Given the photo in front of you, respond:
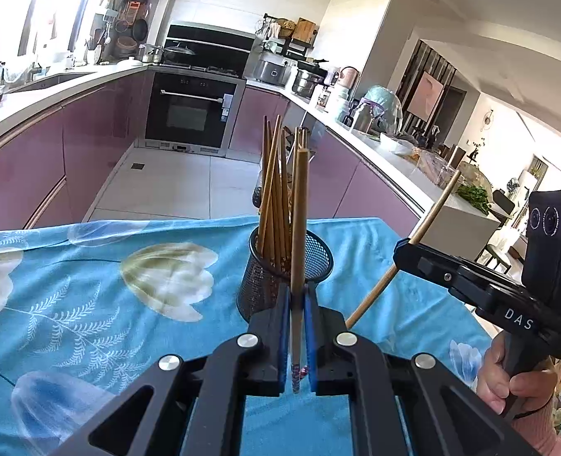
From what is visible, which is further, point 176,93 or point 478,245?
point 176,93

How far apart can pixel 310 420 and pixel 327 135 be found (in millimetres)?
1314

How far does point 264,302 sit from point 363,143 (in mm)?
906

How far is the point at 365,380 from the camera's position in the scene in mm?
60

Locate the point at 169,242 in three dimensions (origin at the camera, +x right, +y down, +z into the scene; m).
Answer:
(-0.157, 0.021, 0.338)

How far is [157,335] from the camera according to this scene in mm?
231

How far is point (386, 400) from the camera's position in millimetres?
51

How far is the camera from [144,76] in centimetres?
168.5

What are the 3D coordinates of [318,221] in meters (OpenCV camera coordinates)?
(0.076, -0.013, 0.509)

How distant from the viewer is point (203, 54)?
79.44 inches

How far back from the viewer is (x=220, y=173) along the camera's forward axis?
7.020 feet

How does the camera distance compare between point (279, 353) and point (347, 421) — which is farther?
point (347, 421)

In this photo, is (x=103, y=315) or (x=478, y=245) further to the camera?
(x=478, y=245)

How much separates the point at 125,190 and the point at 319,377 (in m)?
1.87

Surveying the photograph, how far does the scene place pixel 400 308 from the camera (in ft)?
1.21

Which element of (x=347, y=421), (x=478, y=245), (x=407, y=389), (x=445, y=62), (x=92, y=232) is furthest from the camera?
(x=445, y=62)

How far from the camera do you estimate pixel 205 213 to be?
1.64 metres

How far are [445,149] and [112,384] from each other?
3.15 metres

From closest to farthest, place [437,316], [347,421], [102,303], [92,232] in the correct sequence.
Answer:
[347,421] → [102,303] → [92,232] → [437,316]

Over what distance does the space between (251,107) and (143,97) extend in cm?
102.0

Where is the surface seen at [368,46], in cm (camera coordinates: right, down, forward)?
(61.4, -130.6, 141.1)

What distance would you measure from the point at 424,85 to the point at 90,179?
4.05 metres

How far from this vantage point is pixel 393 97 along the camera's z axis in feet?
4.66
